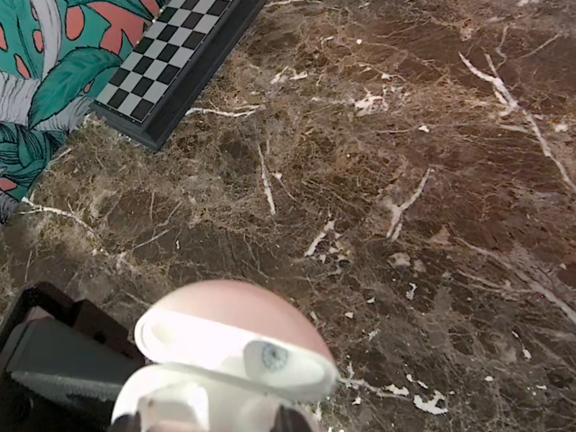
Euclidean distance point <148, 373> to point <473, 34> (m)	0.48
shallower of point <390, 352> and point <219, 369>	point <219, 369>
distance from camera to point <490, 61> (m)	0.47
